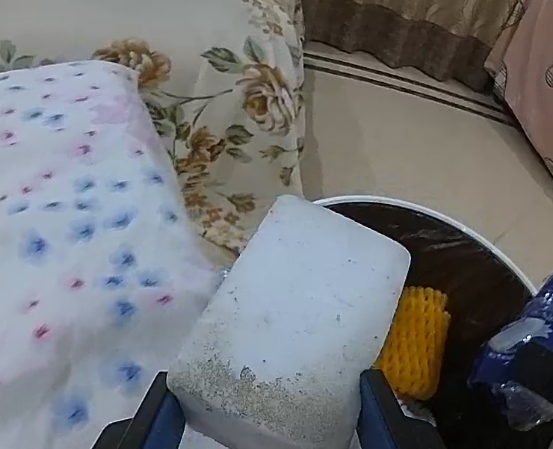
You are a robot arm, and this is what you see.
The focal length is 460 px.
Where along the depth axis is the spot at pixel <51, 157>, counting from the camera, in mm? Roughly 236 mm
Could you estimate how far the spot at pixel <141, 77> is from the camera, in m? Roughly 0.771 m
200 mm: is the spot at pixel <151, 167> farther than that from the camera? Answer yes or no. Yes
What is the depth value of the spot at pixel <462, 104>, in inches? Roughly 71.9 in
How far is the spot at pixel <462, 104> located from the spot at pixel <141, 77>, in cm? Roughly 149.8 cm
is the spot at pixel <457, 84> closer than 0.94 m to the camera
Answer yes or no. No
